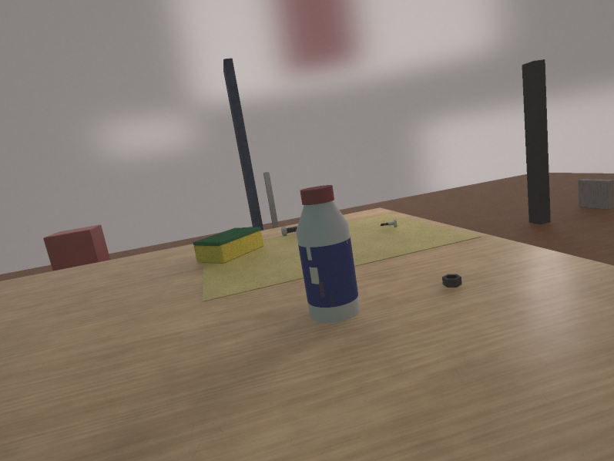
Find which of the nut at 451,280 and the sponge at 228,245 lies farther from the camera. The sponge
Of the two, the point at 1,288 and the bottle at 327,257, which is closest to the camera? The bottle at 327,257
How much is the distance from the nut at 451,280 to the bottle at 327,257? 138 mm
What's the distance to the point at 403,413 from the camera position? 219 mm
